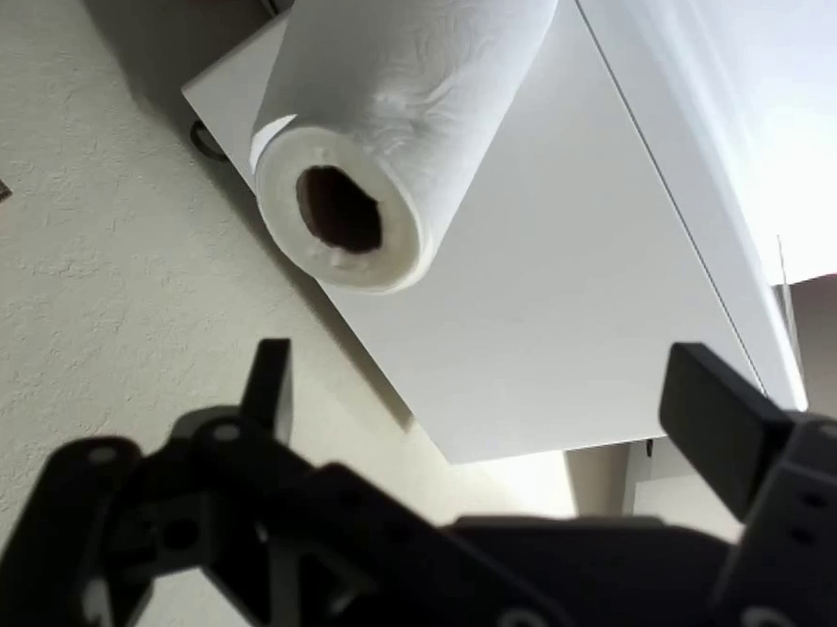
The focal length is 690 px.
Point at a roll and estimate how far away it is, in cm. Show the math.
Location: (423, 70)
Opposite edges: (277, 54), (494, 136)
Span in pixels = sqrt((494 - 277)**2 + (136 - 54)**2) = 232 px
Real span ~ 11.4 cm
Depth = focal length * real span / span in pixels = 690 * 11.4 / 232 = 33.9 cm
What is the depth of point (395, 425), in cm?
87.1
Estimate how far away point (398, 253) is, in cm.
31.7
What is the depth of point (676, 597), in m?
0.083
